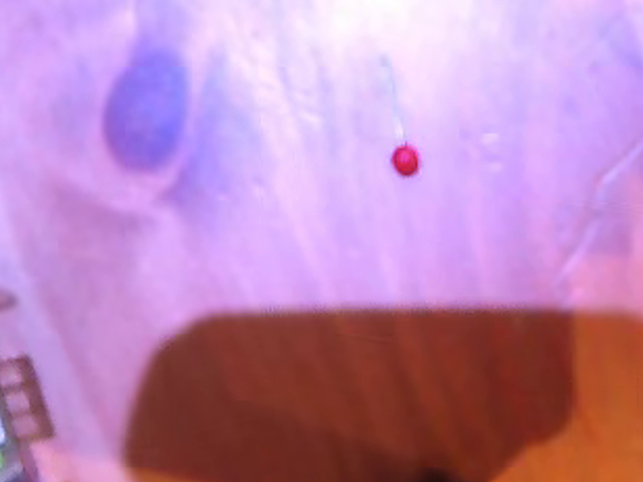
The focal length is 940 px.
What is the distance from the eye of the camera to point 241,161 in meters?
0.130

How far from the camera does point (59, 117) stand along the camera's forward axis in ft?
0.435

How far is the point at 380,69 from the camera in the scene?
0.127 m

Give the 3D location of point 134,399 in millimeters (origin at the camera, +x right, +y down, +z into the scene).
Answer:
(-26, 22, 134)

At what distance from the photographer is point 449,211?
12.7 centimetres

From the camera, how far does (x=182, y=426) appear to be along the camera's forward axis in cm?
13.3

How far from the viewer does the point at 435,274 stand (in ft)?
0.420

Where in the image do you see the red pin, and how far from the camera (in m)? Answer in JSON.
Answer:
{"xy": [408, 161], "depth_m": 0.126}

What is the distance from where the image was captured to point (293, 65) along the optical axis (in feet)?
0.422

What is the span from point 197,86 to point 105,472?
2.18 inches

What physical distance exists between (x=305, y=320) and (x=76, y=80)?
0.044 meters

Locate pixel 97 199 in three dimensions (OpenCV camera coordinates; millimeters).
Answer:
(-30, -5, 133)

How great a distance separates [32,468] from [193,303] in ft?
0.108

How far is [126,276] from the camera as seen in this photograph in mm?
133

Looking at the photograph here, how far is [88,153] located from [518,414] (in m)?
0.069
